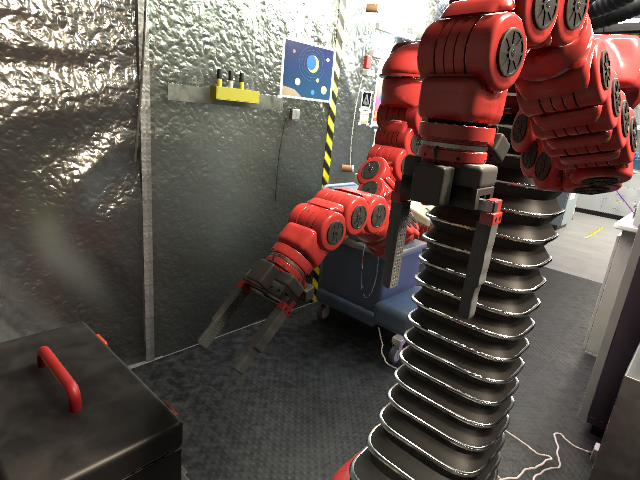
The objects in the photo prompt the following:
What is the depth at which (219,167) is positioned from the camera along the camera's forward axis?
2.218 meters

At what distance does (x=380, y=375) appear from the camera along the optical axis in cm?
228.5

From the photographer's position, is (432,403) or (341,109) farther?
(341,109)

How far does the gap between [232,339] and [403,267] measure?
1095 mm

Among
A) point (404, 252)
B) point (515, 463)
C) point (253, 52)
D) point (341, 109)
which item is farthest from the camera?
point (341, 109)

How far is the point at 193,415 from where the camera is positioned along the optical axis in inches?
73.28

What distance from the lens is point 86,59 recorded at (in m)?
1.673

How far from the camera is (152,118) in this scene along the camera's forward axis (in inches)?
74.94

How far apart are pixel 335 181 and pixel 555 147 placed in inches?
93.35

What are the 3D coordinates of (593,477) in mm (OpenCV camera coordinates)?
(924, 802, 1447)

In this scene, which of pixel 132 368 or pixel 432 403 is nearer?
pixel 432 403

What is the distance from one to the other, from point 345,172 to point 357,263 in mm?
739

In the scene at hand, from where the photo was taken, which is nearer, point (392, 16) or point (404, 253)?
point (404, 253)

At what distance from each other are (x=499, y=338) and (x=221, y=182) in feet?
5.246

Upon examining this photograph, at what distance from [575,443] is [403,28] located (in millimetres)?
2710

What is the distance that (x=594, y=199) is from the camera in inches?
299.85

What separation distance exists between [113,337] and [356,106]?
201.5 cm

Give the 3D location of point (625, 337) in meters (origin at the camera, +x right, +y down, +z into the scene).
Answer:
(1.305, 0.416, 1.830)

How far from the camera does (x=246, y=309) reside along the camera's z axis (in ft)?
8.624

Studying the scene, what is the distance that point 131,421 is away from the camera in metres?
0.509

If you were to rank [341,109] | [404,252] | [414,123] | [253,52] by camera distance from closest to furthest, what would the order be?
[414,123] < [253,52] < [404,252] < [341,109]

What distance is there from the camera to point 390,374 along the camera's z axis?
2303 mm

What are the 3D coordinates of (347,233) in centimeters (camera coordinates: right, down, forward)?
(4.4, -1.0, 68.6)
